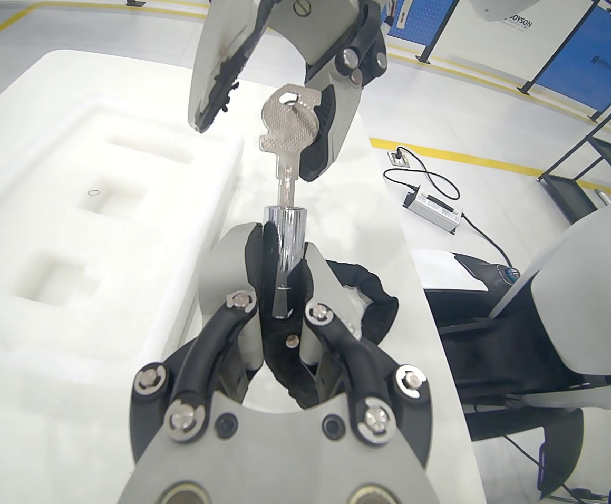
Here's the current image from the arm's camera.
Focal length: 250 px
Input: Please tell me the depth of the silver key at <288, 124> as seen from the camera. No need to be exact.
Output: 11 cm or so.
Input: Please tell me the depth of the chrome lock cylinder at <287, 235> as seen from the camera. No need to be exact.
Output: 11 cm or so.
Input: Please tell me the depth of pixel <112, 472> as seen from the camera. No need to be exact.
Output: 15 cm or so.
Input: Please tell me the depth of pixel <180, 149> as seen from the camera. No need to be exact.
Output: 29 cm or so.
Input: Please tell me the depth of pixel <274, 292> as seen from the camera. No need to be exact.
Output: 11 cm or so.
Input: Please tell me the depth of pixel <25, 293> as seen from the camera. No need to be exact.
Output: 17 cm or so.
